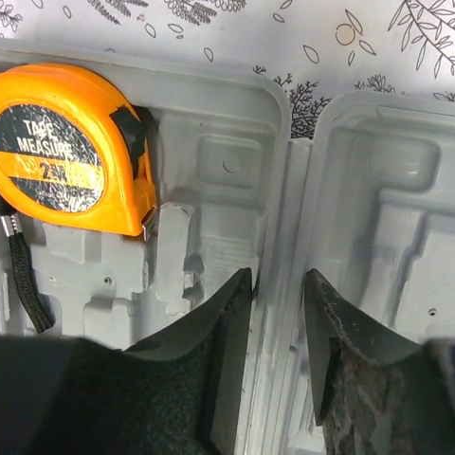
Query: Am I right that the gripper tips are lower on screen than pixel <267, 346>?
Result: Nope
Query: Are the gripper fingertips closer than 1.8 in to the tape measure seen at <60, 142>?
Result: Nope
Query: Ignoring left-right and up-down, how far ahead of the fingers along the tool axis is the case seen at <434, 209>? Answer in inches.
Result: 0.6 in
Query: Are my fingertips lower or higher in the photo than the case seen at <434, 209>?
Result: Lower
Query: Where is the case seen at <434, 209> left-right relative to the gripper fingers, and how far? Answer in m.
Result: Right by 0.060 m
